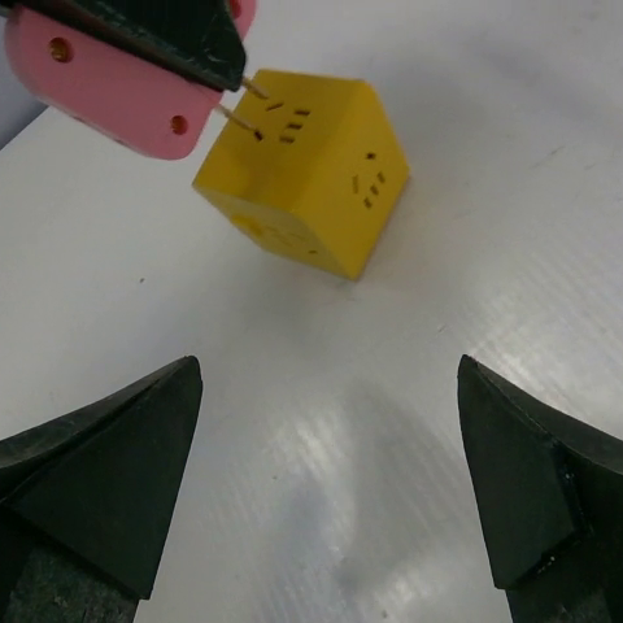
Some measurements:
I need the width of the pink plug. (in metres)
=> I'd put it at 0.022 m.
Is the yellow cube's width under 0.18 m?
=> yes
Is the pink plug nearer the camera than the yellow cube, or is it the reverse?
=> The pink plug is closest.
